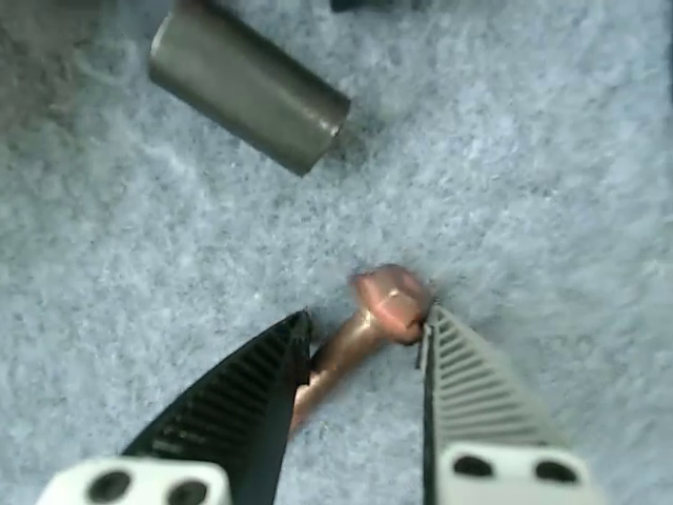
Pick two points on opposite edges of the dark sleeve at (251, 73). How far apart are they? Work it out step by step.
Physical span ~ 1.7 cm
Endpoints: (220, 123), (272, 43)
Span in pixels = sqrt((272 - 220)**2 + (123 - 43)**2) = 95 px
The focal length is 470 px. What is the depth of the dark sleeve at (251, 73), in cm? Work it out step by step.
Distance from the camera = focal length * physical span / span in pixels = 470 * 1.7 / 95 = 8.4 cm
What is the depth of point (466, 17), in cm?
9.3
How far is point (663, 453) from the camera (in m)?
0.143
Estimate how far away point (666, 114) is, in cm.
10.1
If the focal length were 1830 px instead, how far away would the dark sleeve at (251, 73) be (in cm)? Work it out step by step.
Distance from the camera = focal length * physical span / span in pixels = 1830 * 1.7 / 95 = 32.7 cm
